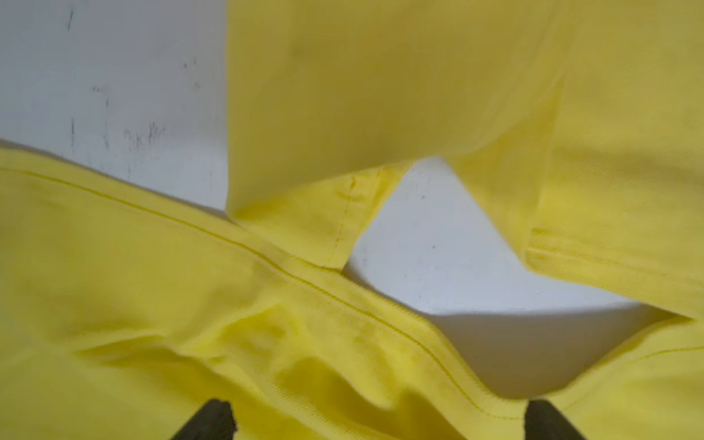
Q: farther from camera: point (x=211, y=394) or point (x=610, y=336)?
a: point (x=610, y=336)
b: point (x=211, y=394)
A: b
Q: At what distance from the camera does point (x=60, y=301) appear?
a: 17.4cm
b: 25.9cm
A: b
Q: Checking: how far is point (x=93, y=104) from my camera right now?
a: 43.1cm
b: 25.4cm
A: b
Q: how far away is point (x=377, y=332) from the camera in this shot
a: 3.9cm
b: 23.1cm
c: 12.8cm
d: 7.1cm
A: b
